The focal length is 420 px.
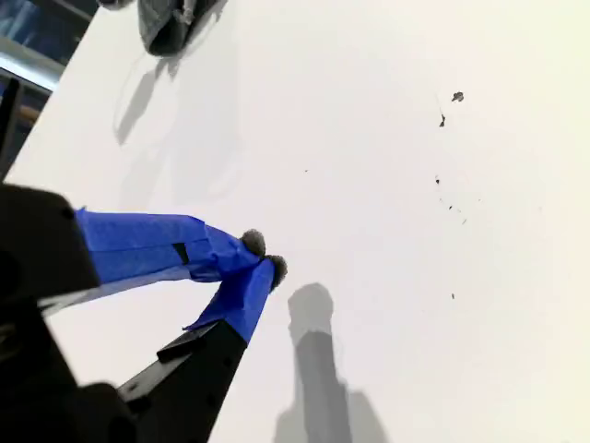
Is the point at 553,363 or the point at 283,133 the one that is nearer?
the point at 553,363

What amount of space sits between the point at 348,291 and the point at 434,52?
91 mm

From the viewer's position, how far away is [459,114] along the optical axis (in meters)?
0.134

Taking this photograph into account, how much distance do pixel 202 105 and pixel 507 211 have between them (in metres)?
0.217

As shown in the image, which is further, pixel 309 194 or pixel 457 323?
pixel 309 194

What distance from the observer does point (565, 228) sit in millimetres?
103

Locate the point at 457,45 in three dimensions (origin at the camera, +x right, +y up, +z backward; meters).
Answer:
(0.055, 0.060, -0.143)

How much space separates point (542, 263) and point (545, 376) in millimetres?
27

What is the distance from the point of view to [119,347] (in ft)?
0.811

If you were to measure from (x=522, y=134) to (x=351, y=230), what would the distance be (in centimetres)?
6.2

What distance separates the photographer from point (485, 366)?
0.106m

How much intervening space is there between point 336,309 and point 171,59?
0.940 feet

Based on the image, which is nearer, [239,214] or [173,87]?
[239,214]

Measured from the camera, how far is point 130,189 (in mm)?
323

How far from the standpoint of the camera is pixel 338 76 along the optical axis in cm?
18.4

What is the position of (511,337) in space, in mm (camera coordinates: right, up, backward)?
(53, -29, -104)

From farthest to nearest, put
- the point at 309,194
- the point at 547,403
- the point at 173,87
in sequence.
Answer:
1. the point at 173,87
2. the point at 309,194
3. the point at 547,403

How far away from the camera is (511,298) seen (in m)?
0.107

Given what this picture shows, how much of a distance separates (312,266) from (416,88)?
0.248 ft

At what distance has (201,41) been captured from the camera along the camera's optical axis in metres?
0.312

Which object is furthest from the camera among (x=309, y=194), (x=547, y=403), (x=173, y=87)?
(x=173, y=87)

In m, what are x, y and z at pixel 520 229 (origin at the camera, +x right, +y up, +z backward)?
(0.059, -0.002, -0.110)

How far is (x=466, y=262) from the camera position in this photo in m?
0.118
